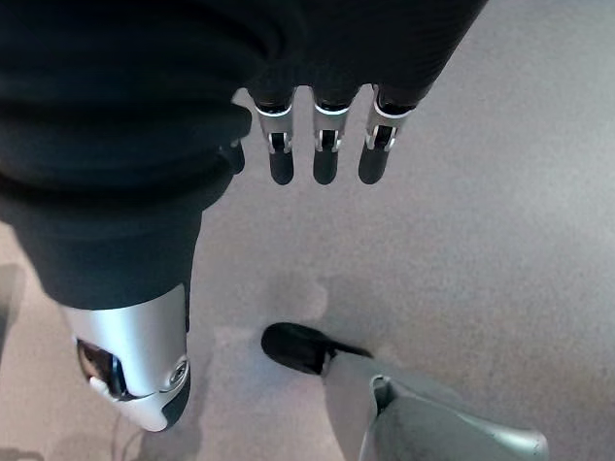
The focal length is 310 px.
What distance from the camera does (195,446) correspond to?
49.0cm

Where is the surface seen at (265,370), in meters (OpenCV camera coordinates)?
(-0.071, 0.241, 0.510)

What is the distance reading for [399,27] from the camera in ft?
0.252

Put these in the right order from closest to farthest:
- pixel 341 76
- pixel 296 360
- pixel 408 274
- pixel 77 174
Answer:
pixel 77 174 → pixel 341 76 → pixel 296 360 → pixel 408 274

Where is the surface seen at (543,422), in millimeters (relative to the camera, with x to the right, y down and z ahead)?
(363, 296, 469)

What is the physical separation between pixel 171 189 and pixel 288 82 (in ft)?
0.177

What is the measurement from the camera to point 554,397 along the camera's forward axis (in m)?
0.479

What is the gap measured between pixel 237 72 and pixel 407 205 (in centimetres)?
55.1

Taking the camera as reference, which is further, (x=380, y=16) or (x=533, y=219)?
(x=533, y=219)

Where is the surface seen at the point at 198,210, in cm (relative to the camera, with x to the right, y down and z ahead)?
(-2.9, -0.5, 8.0)

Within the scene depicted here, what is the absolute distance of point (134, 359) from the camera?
3.95 inches

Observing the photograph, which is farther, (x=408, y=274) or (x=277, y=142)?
(x=408, y=274)

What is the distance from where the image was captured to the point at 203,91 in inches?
2.65

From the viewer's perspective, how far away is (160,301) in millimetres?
94

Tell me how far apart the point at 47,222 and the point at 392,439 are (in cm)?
22.8

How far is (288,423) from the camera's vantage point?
1.597 feet

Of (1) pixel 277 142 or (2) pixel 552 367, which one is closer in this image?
(1) pixel 277 142

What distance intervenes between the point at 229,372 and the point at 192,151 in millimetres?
526

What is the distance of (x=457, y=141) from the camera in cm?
61.7

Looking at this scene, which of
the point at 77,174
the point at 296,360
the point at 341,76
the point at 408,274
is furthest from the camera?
the point at 408,274

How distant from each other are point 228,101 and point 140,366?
0.093 m

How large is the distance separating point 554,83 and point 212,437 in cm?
92.6

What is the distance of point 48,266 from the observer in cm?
7.3
